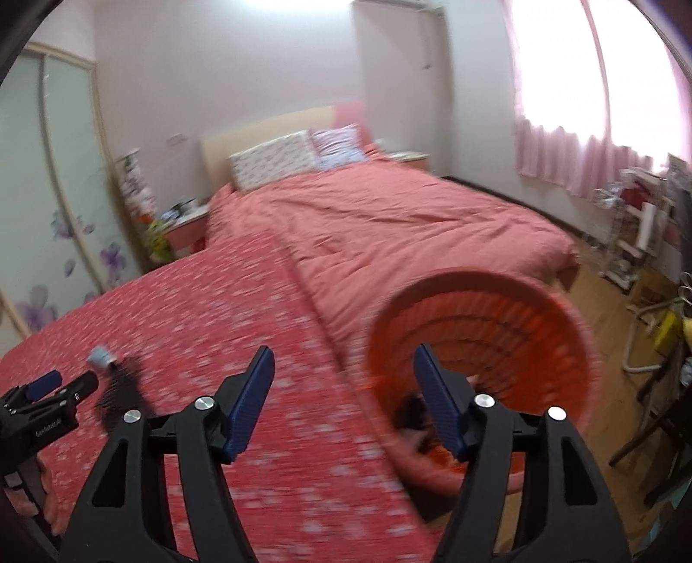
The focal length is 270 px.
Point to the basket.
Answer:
[519, 312]

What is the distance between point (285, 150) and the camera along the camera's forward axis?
1.86 metres

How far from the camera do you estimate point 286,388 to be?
21.5 cm

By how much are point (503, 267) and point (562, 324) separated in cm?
53.4

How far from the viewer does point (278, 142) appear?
1.84 metres

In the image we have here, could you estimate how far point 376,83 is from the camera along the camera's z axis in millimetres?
2027

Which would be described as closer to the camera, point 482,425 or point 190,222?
point 482,425

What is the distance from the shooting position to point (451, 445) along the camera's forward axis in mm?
65

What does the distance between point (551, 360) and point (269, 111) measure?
2378 millimetres

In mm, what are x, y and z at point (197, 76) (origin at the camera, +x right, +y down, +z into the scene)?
(-1214, -1664, 1411)

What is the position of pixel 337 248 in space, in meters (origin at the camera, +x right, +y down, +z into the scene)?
(-0.031, -0.118, 0.923)

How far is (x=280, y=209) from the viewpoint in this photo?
4.524 feet

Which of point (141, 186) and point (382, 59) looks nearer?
point (141, 186)

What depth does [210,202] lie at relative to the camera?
1.73 m

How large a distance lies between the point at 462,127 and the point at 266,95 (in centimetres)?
202.5

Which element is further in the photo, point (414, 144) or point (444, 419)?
point (414, 144)

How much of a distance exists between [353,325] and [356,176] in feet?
4.44

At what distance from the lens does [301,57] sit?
1666 millimetres
